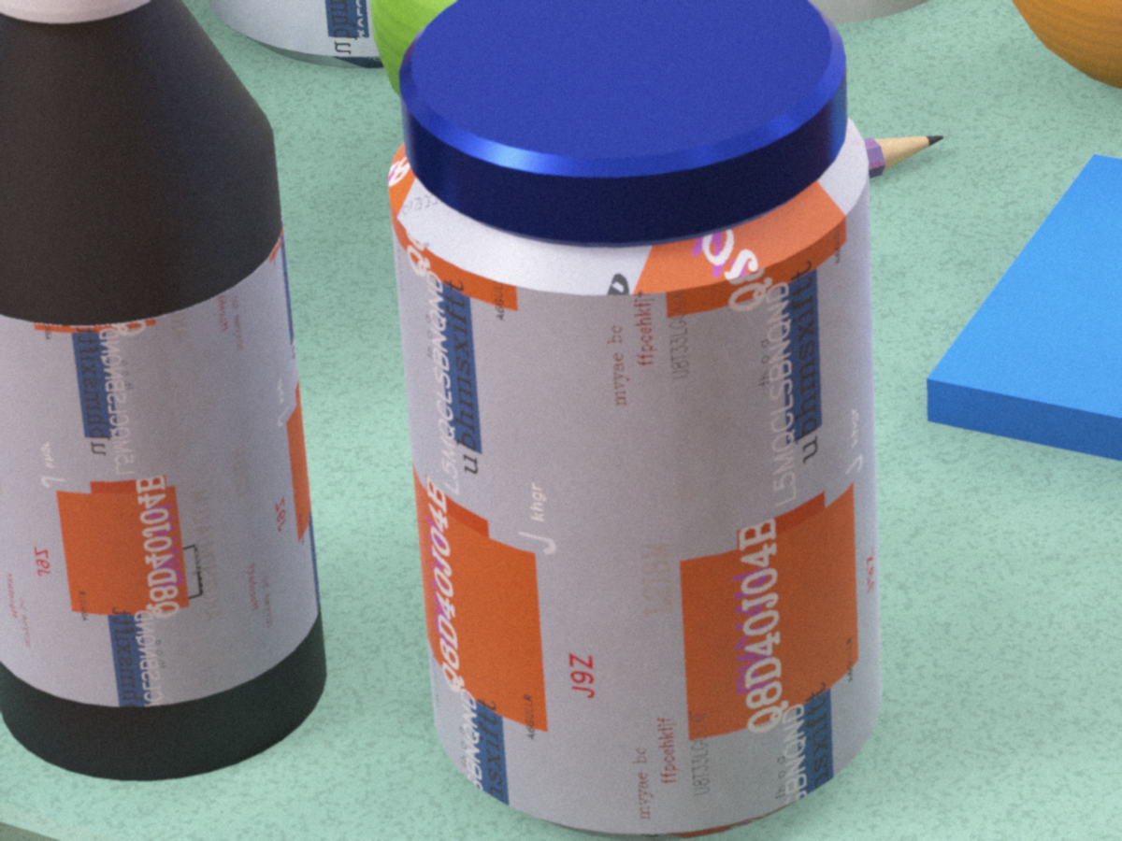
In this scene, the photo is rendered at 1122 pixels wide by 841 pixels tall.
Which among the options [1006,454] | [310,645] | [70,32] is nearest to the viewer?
[70,32]

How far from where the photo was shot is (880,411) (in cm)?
88.3

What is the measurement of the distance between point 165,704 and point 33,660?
0.023 metres

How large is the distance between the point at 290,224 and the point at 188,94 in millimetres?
196

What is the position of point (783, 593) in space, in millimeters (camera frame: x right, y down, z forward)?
(34, 26, 758)

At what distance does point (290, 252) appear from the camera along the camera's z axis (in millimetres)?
941

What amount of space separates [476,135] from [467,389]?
4.2 cm

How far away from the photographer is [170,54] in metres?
0.752

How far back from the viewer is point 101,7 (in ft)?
2.434

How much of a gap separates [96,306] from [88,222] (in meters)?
0.014

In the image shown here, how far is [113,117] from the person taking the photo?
747mm

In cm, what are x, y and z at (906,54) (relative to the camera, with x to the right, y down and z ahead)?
(6.8, -7.3, 99.2)

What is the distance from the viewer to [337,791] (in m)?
0.799

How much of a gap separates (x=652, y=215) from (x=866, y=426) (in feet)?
0.212

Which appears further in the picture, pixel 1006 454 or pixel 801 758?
pixel 1006 454

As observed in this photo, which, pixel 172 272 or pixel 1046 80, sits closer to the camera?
pixel 172 272

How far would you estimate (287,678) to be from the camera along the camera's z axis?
2.647 ft

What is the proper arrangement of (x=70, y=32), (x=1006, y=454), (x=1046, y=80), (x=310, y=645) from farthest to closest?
(x=1046, y=80), (x=1006, y=454), (x=310, y=645), (x=70, y=32)

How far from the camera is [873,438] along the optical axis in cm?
77.3

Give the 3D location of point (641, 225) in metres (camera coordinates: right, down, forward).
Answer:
(0.012, -0.028, 0.719)

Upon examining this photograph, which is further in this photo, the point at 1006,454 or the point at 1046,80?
the point at 1046,80

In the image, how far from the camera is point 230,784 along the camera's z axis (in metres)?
0.802

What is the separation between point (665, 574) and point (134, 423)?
0.086m
